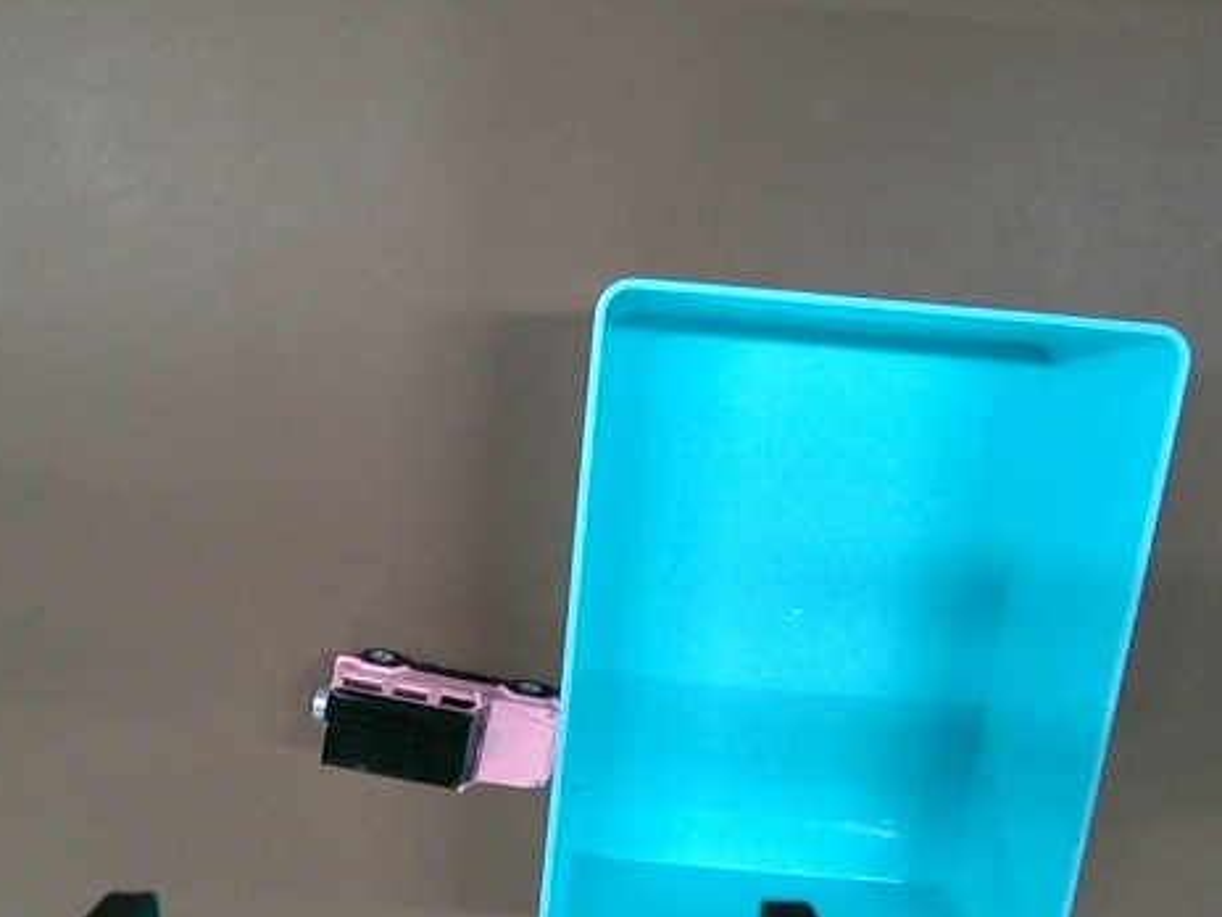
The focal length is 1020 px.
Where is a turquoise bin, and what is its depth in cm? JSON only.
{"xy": [865, 517], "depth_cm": 52.3}
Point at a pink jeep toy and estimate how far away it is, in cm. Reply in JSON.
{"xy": [409, 720], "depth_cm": 51.0}
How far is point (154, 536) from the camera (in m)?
0.539
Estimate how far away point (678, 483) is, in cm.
52.2
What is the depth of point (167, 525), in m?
0.538
